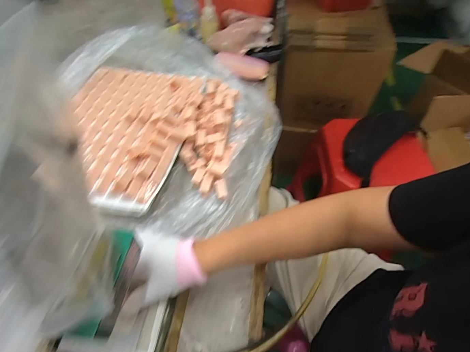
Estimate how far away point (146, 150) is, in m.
0.551
